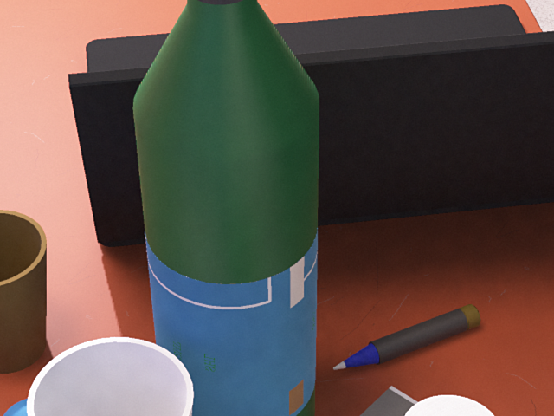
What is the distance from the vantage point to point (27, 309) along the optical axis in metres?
0.783

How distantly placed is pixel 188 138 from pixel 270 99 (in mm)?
41

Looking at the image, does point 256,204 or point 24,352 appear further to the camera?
point 24,352

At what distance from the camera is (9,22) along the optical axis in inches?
43.64

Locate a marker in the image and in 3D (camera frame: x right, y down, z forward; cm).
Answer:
(415, 337), at (8.4, 7.9, 81.7)

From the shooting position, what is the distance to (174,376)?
67.6 centimetres

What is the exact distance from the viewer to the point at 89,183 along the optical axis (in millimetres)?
806

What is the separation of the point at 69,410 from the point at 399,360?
22.3cm

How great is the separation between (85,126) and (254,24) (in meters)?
0.178

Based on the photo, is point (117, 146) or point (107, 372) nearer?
point (107, 372)

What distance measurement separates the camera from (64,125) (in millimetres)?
1003

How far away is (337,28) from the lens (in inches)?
42.38

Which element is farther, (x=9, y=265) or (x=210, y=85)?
(x=9, y=265)

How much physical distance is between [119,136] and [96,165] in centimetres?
3.9

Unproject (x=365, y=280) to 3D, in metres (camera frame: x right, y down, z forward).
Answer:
(0.058, 0.047, 0.874)

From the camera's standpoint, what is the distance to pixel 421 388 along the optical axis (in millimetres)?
803

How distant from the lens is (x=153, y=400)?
70.0 centimetres

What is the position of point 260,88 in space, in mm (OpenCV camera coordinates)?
(-7, -53, 597)
